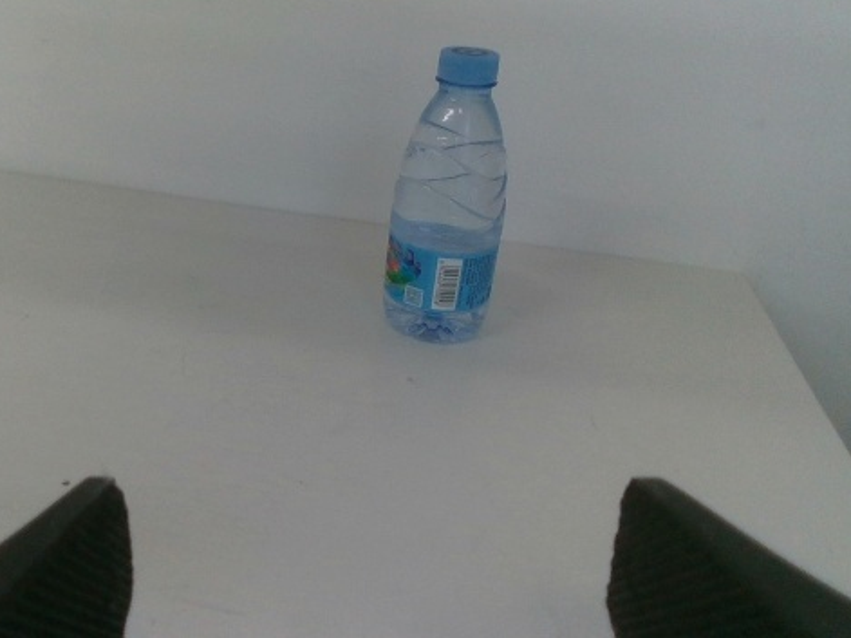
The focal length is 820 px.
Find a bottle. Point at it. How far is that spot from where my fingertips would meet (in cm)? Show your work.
Where the fingertips would meet: at (379, 530), depth: about 11.9 cm
Bottle: at (448, 206), depth: about 45.3 cm
Forward = object depth - fingertip depth = 45.3 - 11.9 = 33.4 cm
Right of the fingertips: about 5.7 cm
Down from the fingertips: about -9.0 cm
Straight-line distance = sqrt(forward^2 + right^2 + down^2) = sqrt(33.4^2 + 5.7^2 + (-9.0)^2) = 35.1 cm
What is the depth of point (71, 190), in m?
0.666
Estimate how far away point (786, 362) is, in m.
0.518
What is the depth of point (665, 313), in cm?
56.3
